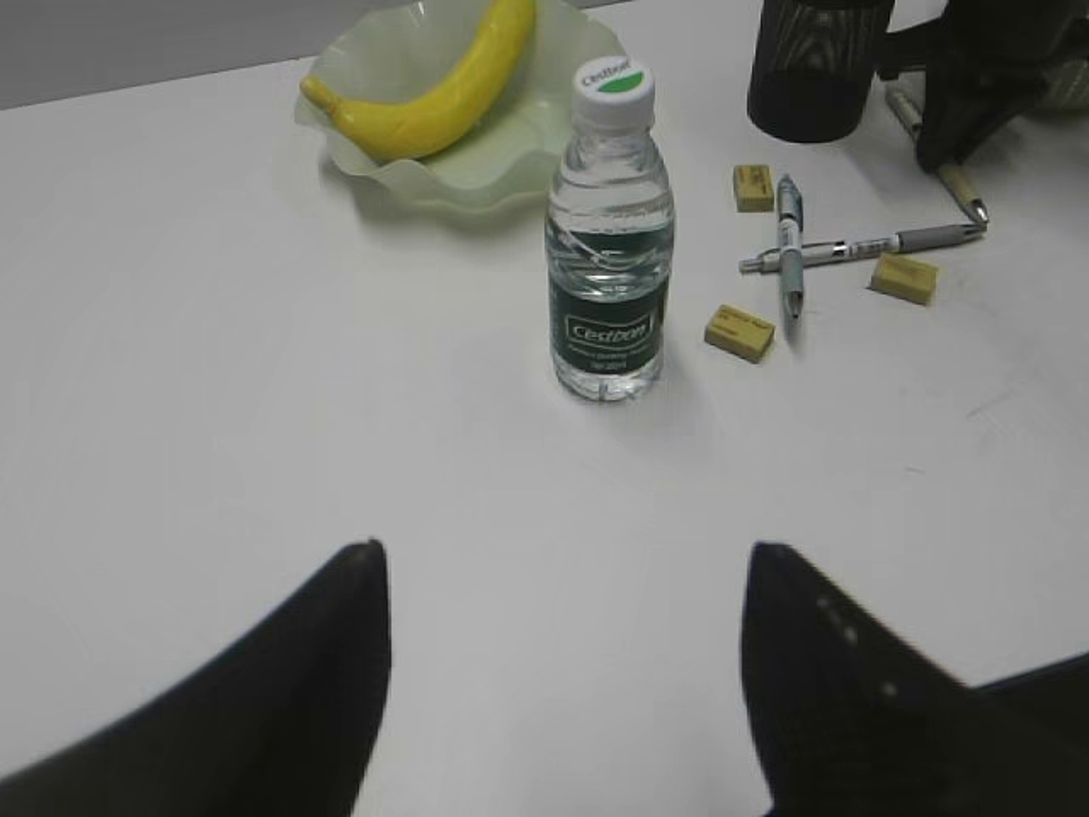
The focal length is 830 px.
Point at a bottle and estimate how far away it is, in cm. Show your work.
Location: (610, 199)
Opposite edges: (547, 228), (672, 228)
Apparent size = 672 − 547 = 125 px
Actual size ≈ 5.4 cm
Distance = focal length × actual size ÷ apparent size = 830 × 5.4 ÷ 125 = 35.9 cm
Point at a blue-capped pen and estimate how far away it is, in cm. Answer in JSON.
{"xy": [788, 199], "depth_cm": 50.6}
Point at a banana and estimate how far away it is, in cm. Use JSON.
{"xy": [414, 128], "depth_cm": 54.5}
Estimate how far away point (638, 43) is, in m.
0.653
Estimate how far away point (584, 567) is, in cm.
37.8
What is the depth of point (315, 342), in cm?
47.1
